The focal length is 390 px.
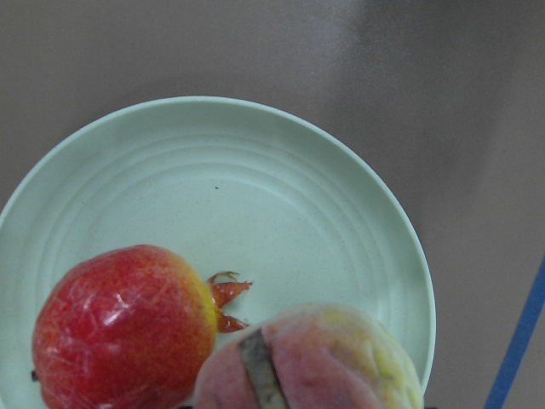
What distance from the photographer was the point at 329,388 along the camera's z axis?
0.134 metres

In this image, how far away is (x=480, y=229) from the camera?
218 millimetres

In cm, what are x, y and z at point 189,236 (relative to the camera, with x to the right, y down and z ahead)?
(-4.6, 1.8, 21.6)

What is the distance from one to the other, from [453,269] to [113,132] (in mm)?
195

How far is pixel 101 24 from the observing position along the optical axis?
0.212 metres

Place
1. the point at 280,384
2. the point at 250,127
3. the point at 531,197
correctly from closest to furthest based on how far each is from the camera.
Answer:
the point at 280,384, the point at 250,127, the point at 531,197

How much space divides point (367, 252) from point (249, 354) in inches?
3.54

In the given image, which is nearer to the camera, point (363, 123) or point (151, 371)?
point (151, 371)

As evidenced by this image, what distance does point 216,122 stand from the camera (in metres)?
0.196

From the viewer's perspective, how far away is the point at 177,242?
21.6cm

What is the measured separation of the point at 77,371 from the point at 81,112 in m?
0.138

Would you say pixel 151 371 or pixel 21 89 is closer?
pixel 151 371

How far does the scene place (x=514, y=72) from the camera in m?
0.210

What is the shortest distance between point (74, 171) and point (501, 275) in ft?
0.776

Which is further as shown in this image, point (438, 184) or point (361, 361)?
point (438, 184)

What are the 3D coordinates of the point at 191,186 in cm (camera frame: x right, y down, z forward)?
(-4.4, -0.9, 21.3)

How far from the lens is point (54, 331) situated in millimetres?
148

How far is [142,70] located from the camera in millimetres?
214

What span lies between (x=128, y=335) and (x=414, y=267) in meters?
0.136

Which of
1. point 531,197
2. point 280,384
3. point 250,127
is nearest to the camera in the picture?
point 280,384

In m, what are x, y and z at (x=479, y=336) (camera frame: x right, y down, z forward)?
(0.118, 0.077, 0.224)

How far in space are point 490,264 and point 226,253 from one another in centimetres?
14.8

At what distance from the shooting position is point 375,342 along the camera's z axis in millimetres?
162
